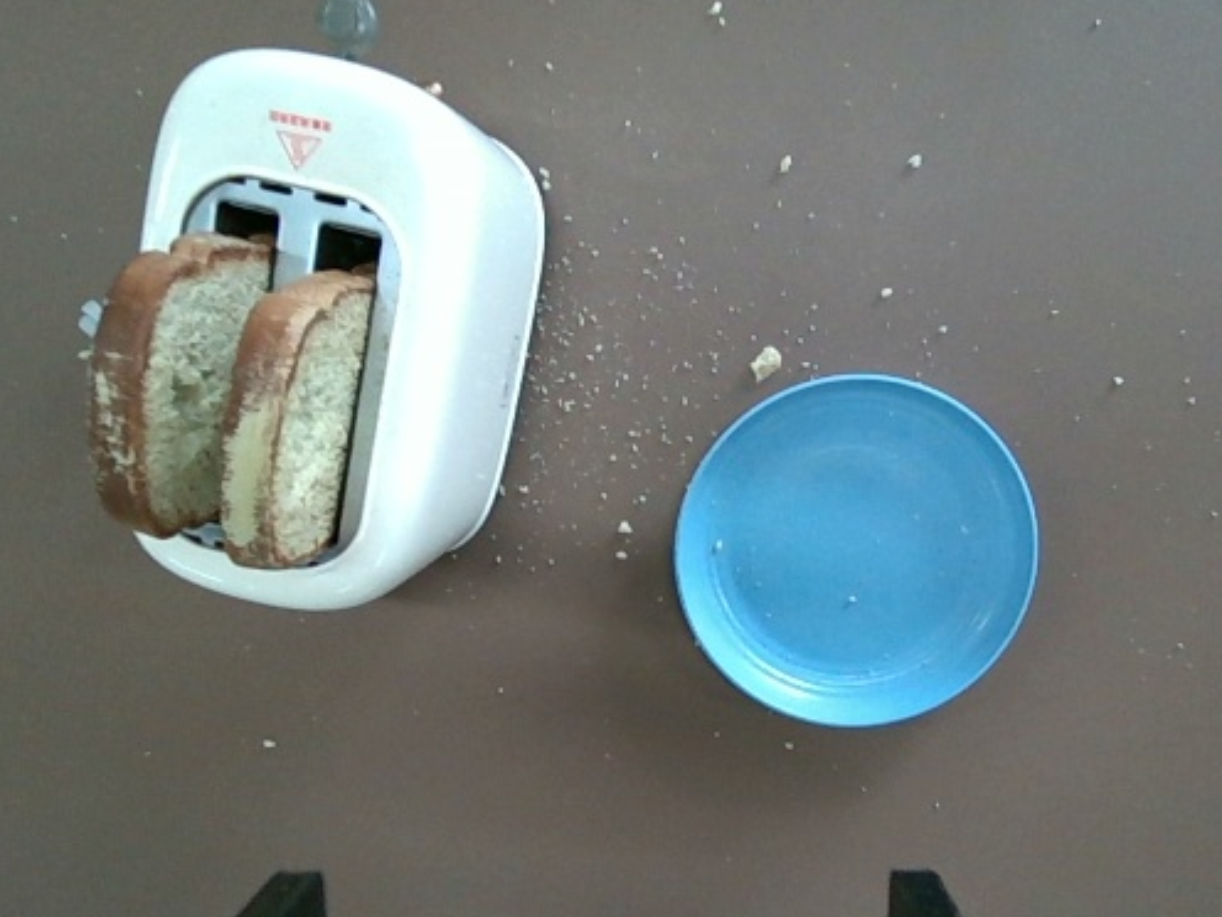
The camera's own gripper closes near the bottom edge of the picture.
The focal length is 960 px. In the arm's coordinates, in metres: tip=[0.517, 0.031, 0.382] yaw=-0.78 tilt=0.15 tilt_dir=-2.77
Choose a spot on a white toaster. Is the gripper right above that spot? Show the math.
White toaster: pixel (429, 250)
Spot straight below the gripper: (692, 497)
Offset right in the image ≈ -0.095 m
Offset up in the image ≈ 0.123 m
Image right, in the arm's axes = (cos(yaw), sin(yaw)) = (cos(-0.78), sin(-0.78)) = (0.711, -0.703)
Image up, in the arm's axes = (-sin(yaw), cos(yaw)) = (0.703, 0.711)
Move = offset right × image right + offset up × image up = -0.095 × (0.711, -0.703) + 0.123 × (0.703, 0.711) = (0.019, 0.154) m
New position = tip + move = (0.517, 0.031) + (0.019, 0.154) = (0.536, 0.185) m
Distance to move = √(0.019² + 0.154²) = 0.155 m
Lined up (within 0.02 m)? 0.155 ≥ 0.02, so no
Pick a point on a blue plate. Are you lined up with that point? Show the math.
Blue plate: pixel (856, 546)
Spot straight below the gripper: (692, 497)
Offset right in the image ≈ 0.091 m
Offset up in the image ≈ -0.032 m
Image right, in the arm's axes = (cos(yaw), sin(yaw)) = (cos(-0.78), sin(-0.78)) = (0.711, -0.703)
Image up, in the arm's axes = (-sin(yaw), cos(yaw)) = (0.703, 0.711)
Move = offset right × image right + offset up × image up = 0.091 × (0.711, -0.703) + (-0.032) × (0.703, 0.711) = (0.042, -0.087) m
New position = tip + move = (0.517, 0.031) + (0.042, -0.087) = (0.559, -0.056) m
Distance to move = √(0.042² + (-0.087)²) = 0.097 m
Lined up (within 0.02 m)? 0.097 ≥ 0.02, so no
